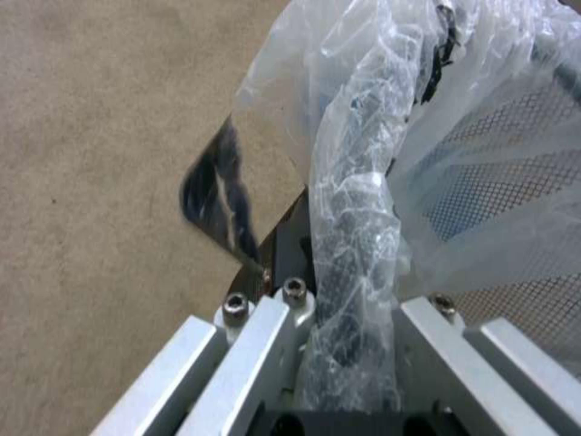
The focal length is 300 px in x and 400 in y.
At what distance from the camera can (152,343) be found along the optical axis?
409 mm

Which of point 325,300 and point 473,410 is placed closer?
point 473,410

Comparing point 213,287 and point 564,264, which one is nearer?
point 564,264

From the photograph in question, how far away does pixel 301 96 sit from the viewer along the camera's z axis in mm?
125

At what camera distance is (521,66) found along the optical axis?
0.430 feet

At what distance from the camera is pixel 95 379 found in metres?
0.38

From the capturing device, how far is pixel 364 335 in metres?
0.09

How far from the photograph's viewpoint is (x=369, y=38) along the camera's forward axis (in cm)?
10.7

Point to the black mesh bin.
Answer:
[357,254]

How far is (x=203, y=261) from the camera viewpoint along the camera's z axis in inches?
18.77

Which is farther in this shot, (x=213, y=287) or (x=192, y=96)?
(x=192, y=96)

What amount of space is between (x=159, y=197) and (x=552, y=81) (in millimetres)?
502

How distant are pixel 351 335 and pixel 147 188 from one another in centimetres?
49.2

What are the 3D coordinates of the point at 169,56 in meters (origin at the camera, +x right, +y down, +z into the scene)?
(-0.262, -0.265, 0.642)

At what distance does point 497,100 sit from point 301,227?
0.11 m

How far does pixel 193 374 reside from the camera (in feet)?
0.25

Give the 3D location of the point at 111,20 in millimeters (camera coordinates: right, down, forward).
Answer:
(-389, -322, 640)
